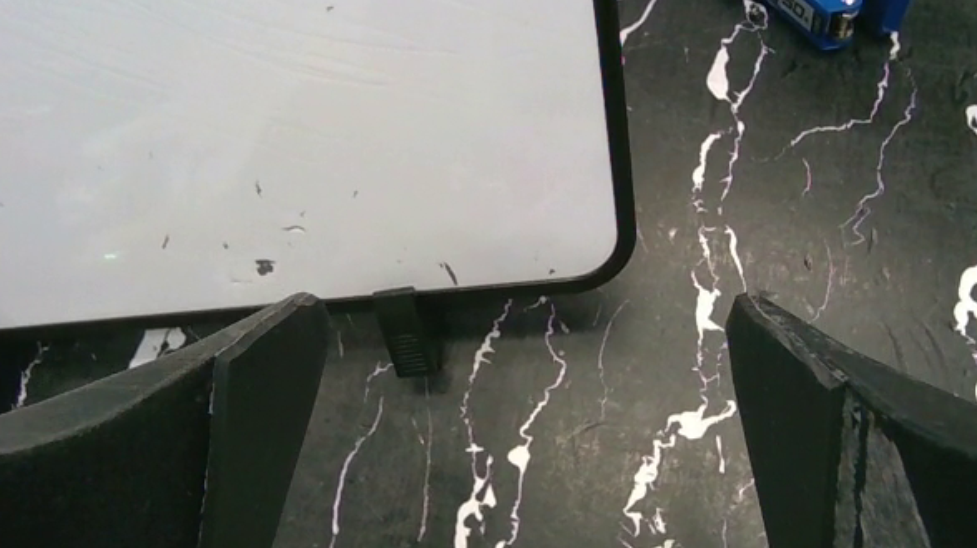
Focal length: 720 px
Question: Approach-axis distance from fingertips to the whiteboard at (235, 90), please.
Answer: The whiteboard at (235, 90) is 2.9 inches ahead.

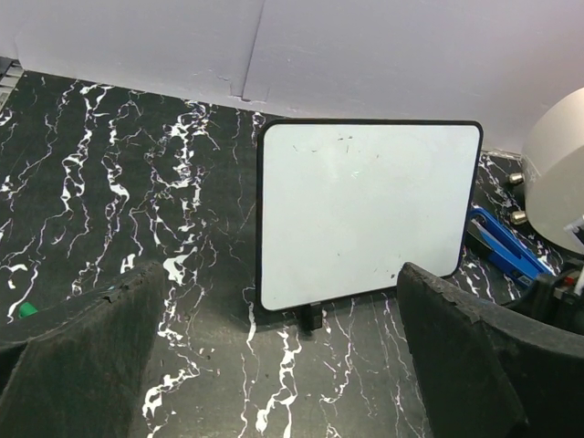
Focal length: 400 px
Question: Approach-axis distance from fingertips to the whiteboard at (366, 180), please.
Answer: The whiteboard at (366, 180) is 9.2 inches ahead.

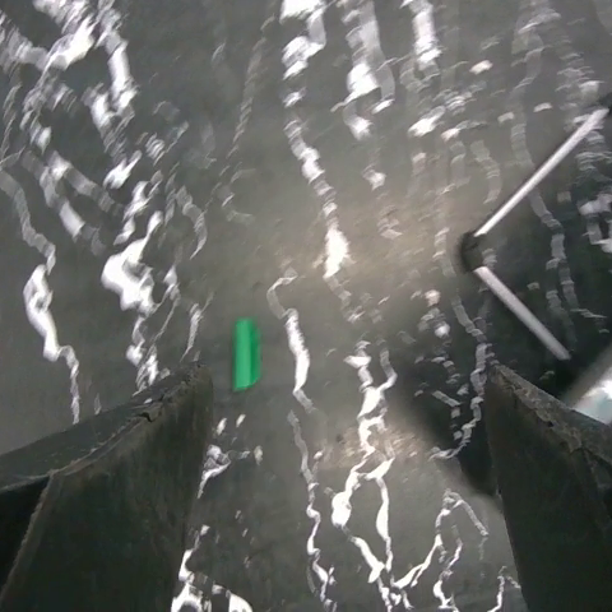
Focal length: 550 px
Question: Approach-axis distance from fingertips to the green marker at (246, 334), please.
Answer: The green marker at (246, 334) is 4.8 inches ahead.

